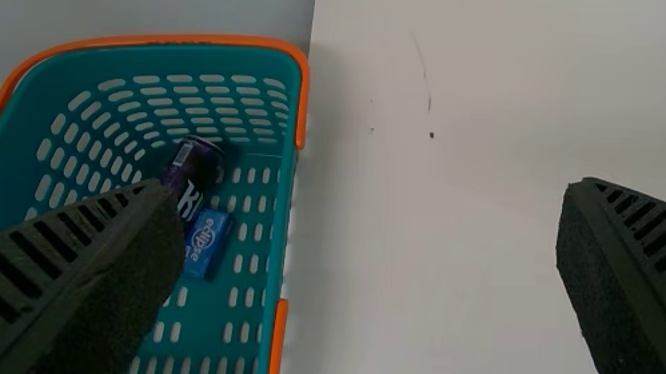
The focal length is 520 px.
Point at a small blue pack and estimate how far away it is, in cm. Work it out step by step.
Pixel: (210, 230)
Opposite edges: (187, 274), (219, 211)
Apparent span = √((219 − 187)² + (274 − 211)²) = 71 px
Real span ≈ 7.5 cm
Distance = focal length × real span / apparent span = 520 × 7.5 / 71 = 54.9 cm
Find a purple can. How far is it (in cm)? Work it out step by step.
Pixel: (195, 168)
Opposite edges: (167, 165), (209, 189)
Apparent span = √((209 − 167)² + (189 − 165)²) = 48 px
Real span ≈ 5.2 cm
Distance = focal length × real span / apparent span = 520 × 5.2 / 48 = 56.3 cm
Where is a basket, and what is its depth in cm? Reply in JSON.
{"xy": [88, 119], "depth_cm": 53.1}
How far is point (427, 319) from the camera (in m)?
0.423
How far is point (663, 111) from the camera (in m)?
0.515
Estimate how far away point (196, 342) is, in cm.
54.4
